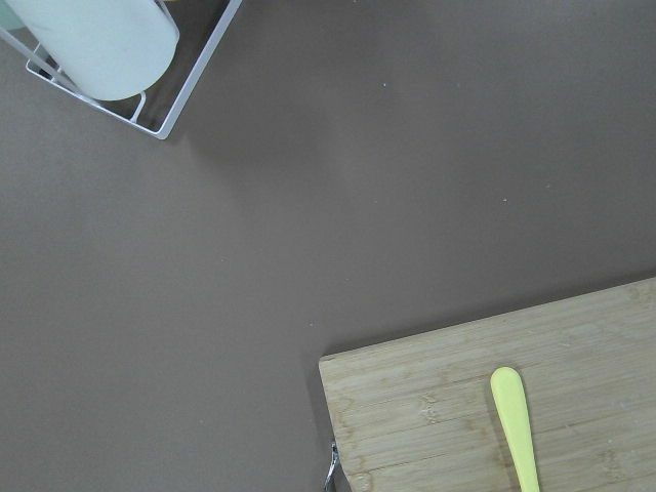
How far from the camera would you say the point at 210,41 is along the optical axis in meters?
0.40

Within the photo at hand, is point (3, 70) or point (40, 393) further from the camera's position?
point (3, 70)

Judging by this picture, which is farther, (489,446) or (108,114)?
(108,114)

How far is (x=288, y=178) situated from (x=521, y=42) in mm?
222

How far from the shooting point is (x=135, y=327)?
383 millimetres

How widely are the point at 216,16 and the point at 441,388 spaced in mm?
355

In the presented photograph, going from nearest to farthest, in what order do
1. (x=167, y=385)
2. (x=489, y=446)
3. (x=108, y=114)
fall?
1. (x=489, y=446)
2. (x=167, y=385)
3. (x=108, y=114)

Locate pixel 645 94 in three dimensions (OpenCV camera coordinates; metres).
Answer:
(0.255, -0.124, 0.382)

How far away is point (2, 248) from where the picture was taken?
1.298ft

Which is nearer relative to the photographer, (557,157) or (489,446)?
(489,446)

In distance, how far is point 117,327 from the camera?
384mm

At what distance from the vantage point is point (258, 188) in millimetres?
390

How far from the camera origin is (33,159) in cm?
40.3

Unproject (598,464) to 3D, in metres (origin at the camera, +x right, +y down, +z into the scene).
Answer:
(0.192, 0.154, 0.338)

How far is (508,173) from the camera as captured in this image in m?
0.38

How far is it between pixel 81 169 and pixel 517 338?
0.37m

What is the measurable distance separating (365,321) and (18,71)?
0.37 meters

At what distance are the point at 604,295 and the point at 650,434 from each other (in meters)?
0.10

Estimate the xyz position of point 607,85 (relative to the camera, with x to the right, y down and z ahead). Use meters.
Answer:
(0.226, -0.132, 0.385)

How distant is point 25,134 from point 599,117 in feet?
1.57

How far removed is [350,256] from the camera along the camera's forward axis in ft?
1.25

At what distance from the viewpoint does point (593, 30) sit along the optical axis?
0.39 m

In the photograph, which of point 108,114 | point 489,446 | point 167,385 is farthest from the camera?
point 108,114
